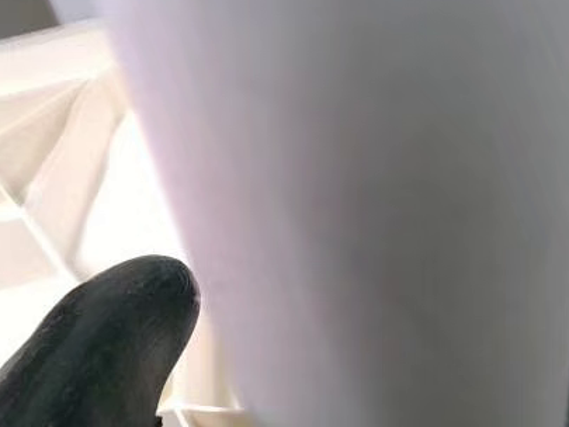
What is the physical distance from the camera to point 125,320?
7.4cm

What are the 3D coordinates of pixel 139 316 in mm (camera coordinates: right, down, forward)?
(-19, 14, 76)

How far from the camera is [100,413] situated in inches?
2.58

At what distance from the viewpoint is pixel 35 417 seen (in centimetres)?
5.9

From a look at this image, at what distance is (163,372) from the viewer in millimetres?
83

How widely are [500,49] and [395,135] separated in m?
0.011

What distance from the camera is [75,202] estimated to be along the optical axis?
27.8 centimetres

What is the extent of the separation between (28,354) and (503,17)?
0.060m

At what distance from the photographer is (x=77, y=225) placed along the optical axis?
0.850ft

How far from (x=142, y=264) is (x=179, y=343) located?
14 millimetres

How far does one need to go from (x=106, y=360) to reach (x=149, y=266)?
0.021 m

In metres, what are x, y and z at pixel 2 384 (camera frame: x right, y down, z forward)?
(-0.031, 0.019, 0.063)

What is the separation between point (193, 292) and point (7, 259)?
0.181 metres

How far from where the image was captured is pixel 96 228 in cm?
25.3

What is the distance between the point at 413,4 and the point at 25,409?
0.177 feet

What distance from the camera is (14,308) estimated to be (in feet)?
0.730

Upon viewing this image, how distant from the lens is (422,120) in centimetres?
4.1

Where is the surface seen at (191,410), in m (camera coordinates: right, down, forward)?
(-0.019, 0.040, 0.116)
